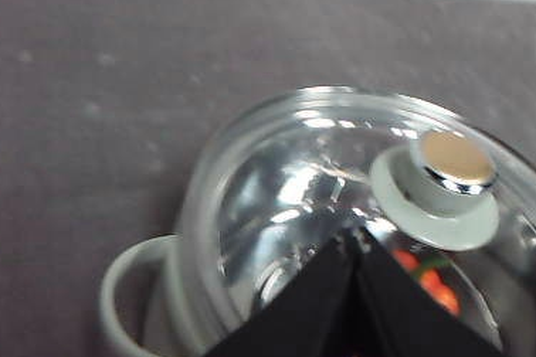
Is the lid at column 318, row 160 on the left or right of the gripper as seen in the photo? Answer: Left.
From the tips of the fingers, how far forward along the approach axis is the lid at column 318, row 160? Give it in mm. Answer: About 247 mm.
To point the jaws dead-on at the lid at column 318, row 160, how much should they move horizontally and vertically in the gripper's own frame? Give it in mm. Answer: 21 mm to the left, 91 mm down.
